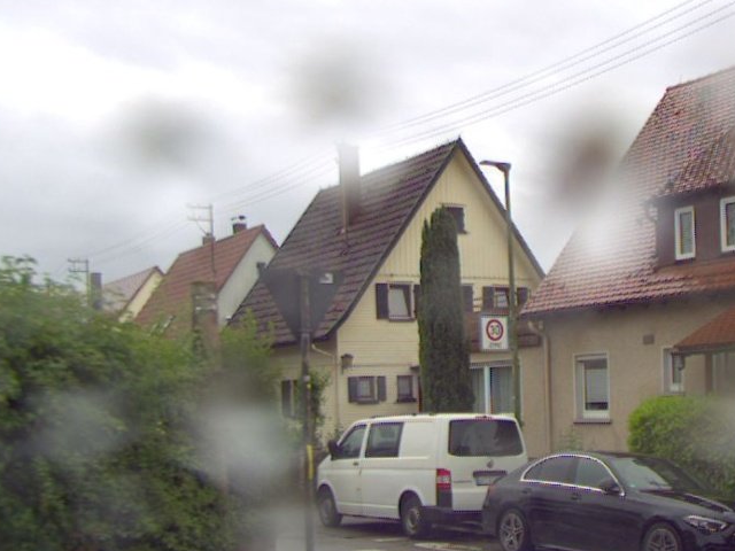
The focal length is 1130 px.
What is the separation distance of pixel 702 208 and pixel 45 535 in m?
17.2

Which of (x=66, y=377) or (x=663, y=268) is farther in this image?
(x=663, y=268)

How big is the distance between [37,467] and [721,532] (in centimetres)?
918

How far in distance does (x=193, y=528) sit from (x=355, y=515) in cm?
1319

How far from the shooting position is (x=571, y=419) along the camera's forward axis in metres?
23.8

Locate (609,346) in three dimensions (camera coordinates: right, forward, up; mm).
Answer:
(4931, 22836, -1381)

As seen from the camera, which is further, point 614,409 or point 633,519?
point 614,409

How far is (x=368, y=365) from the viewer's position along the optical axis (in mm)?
33575

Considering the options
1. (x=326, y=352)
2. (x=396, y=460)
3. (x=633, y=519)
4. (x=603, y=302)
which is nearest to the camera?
(x=633, y=519)

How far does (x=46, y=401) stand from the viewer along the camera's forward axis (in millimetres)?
5742

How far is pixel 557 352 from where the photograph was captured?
24242 millimetres

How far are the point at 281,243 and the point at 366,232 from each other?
651 cm

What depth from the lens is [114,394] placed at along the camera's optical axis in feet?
21.3

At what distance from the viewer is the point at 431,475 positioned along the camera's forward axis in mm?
17355

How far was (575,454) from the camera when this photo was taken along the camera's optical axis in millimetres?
20179

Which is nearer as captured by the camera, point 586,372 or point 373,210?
point 586,372

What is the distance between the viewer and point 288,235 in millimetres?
41153

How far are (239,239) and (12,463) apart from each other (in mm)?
42265

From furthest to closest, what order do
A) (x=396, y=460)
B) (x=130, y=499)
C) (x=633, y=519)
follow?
(x=396, y=460) > (x=633, y=519) > (x=130, y=499)

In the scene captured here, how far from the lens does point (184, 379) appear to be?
826 centimetres

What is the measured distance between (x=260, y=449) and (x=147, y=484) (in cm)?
245

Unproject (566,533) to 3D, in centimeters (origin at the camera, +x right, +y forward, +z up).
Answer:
(255, 1411, -315)

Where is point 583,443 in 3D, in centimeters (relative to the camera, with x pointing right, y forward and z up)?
(392, 2010, -290)
